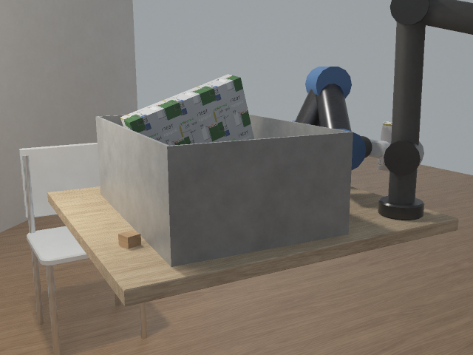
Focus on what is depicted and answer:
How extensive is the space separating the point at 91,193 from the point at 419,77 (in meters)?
0.922

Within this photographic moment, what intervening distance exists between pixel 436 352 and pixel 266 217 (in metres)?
1.597

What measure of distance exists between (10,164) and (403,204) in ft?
11.215

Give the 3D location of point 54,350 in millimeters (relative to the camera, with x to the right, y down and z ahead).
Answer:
(-755, 715, 2116)

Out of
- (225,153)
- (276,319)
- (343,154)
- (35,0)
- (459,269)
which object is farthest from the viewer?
(35,0)

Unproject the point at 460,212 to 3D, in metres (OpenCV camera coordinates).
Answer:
(1.869, 0.293, 4.269)

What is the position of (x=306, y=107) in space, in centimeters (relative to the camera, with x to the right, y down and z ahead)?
(20.6, -20.6, 151.0)

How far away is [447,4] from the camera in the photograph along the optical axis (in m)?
1.078

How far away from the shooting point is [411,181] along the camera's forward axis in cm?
119.3

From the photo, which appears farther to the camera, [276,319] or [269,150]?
[276,319]

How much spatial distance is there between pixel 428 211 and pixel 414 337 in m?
1.277

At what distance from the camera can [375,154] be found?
143.9 cm

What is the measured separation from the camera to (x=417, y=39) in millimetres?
1125

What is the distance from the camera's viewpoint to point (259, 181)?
971mm

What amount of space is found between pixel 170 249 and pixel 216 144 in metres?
0.205

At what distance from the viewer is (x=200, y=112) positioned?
1.220 meters

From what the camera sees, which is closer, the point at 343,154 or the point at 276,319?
the point at 343,154

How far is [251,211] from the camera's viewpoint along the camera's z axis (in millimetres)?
975

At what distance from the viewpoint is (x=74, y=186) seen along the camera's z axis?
2.421m

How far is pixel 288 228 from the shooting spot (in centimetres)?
102.2

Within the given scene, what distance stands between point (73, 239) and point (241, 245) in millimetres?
1476

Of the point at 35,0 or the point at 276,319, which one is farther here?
the point at 35,0

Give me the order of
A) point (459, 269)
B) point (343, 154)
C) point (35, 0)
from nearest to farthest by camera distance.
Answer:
point (343, 154)
point (459, 269)
point (35, 0)
